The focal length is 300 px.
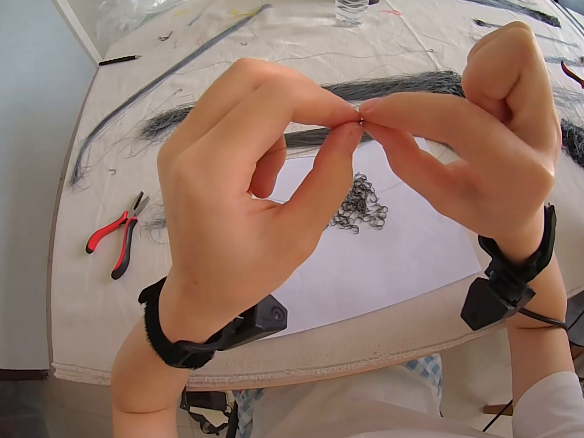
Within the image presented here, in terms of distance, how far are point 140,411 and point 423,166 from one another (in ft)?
0.96

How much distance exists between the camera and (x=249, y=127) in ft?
0.32

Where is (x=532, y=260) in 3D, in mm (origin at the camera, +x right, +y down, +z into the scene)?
(165, 28, 152)

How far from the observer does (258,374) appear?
28.7cm

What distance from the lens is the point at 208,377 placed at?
28.7 cm

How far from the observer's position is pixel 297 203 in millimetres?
120

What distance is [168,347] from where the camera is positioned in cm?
15.7

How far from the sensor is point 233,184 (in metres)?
0.10

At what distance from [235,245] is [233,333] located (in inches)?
4.40

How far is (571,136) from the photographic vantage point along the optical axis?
35.5 centimetres

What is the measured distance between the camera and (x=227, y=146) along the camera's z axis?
9.5 centimetres

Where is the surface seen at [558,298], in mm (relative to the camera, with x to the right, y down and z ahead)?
(262, 77, 195)

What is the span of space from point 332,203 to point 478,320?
133mm

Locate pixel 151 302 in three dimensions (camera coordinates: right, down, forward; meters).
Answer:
(-0.091, 0.054, 0.170)

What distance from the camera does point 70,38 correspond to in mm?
1212
